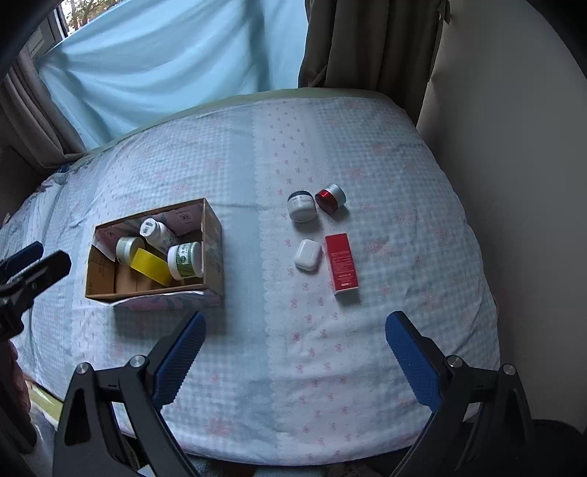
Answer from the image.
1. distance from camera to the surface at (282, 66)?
714 millimetres
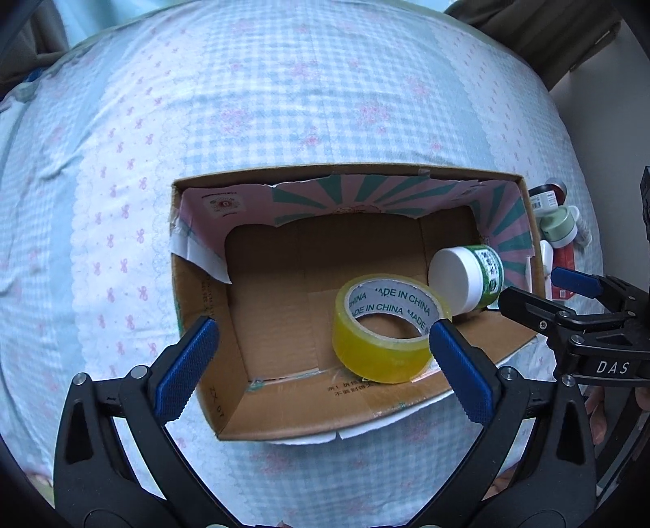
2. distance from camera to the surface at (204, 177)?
135 millimetres
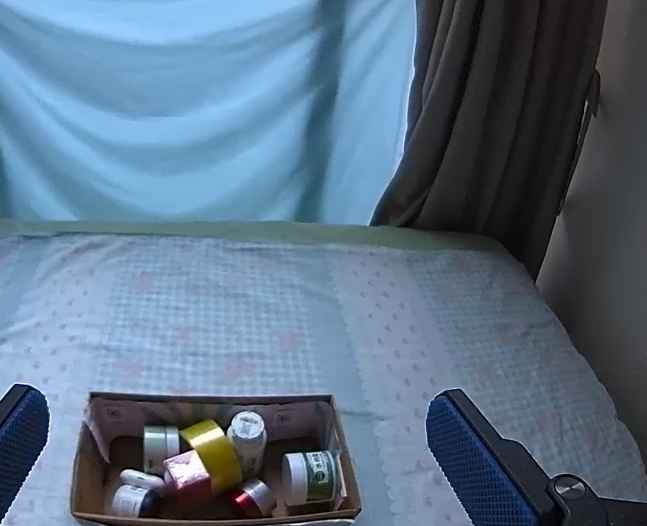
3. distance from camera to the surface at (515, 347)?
801 millimetres
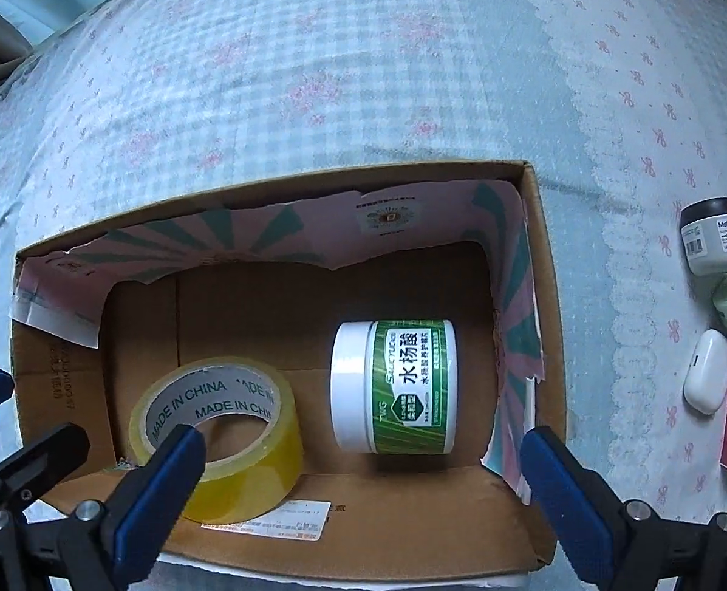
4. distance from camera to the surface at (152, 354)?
244 millimetres
